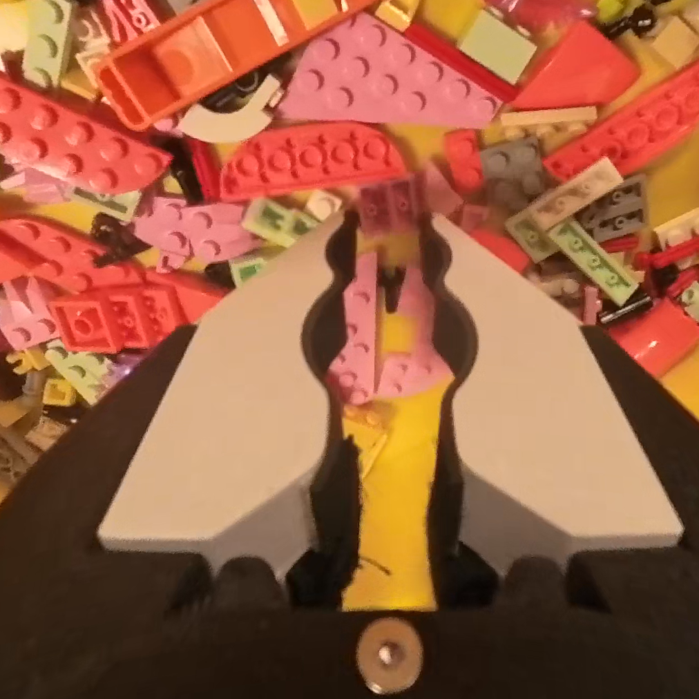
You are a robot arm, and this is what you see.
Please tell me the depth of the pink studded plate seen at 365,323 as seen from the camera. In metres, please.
about 0.166 m
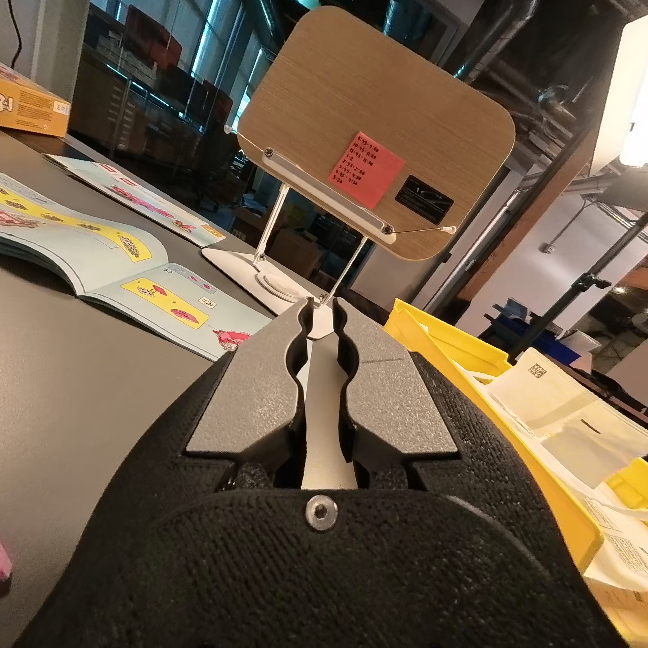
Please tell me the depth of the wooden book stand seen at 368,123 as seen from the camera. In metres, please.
about 0.372 m
